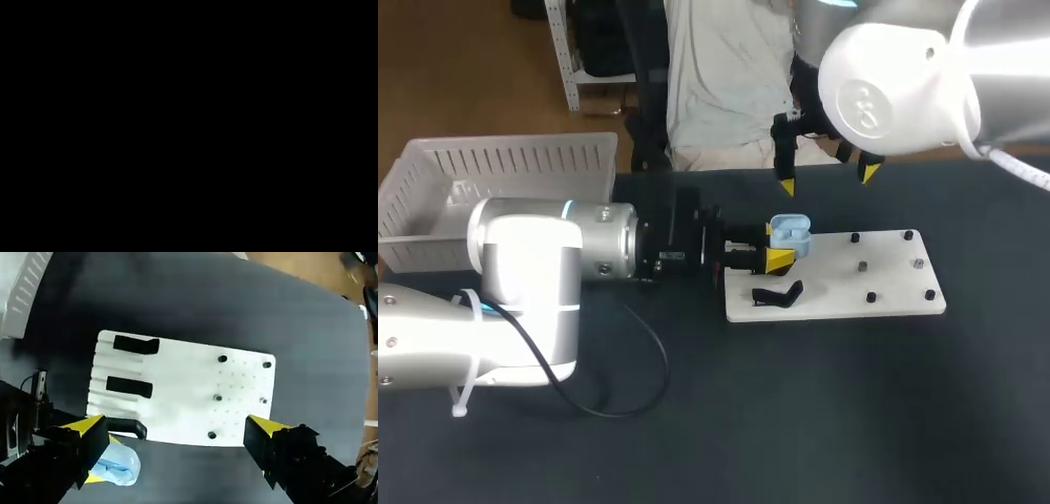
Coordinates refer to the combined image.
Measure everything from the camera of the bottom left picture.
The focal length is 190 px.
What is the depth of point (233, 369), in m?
0.29
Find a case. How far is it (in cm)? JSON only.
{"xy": [119, 467], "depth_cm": 12.6}
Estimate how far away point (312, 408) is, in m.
0.30
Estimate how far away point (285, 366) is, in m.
0.31
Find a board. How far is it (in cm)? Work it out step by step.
Position in the image: (193, 386)
Edges: (172, 443), (188, 342)
Apparent span = √((188 - 172)² + (443 - 342)²) = 102 px
Physical span ≈ 15.8 cm
Depth = focal length · physical span / apparent span = 190 · 15.8 / 102 = 29.4 cm
